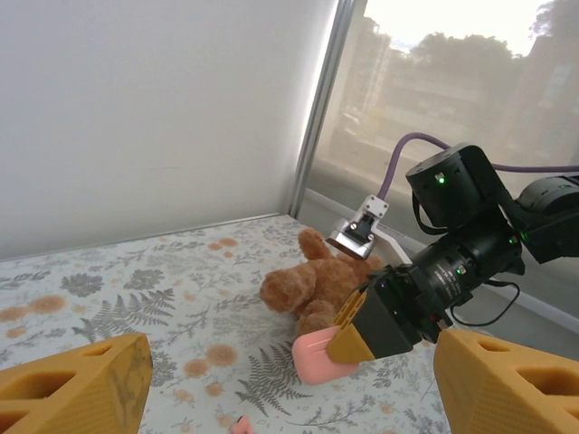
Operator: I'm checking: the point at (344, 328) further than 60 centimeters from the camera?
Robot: no
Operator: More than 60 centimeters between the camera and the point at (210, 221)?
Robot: yes
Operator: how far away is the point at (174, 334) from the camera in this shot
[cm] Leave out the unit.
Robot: 49.2
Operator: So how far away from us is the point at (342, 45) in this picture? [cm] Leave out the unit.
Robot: 89.3
